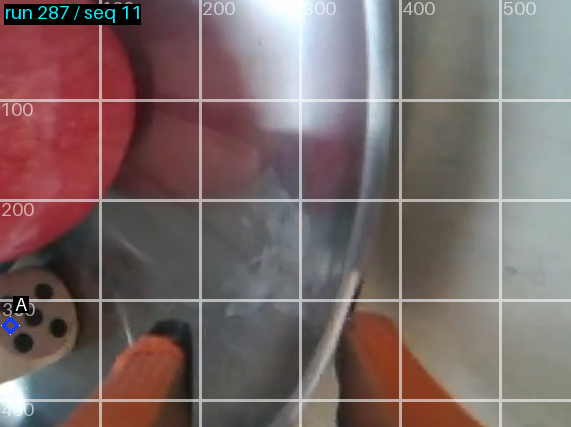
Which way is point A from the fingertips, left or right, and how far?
2.8 inches left.

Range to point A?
7.6 inches.

